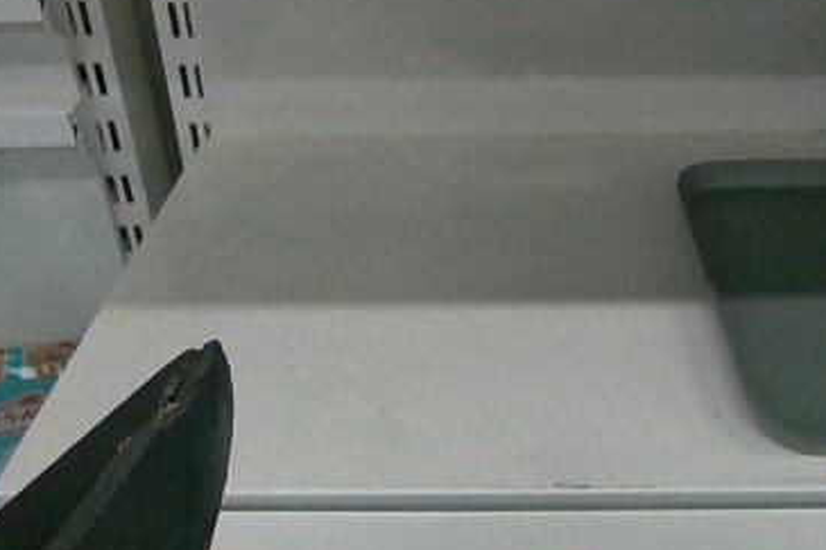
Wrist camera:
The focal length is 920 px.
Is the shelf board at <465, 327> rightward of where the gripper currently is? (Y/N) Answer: N
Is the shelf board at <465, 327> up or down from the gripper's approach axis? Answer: It's down in the gripper's frame.
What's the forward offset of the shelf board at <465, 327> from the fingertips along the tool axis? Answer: Something like 12.4 inches.
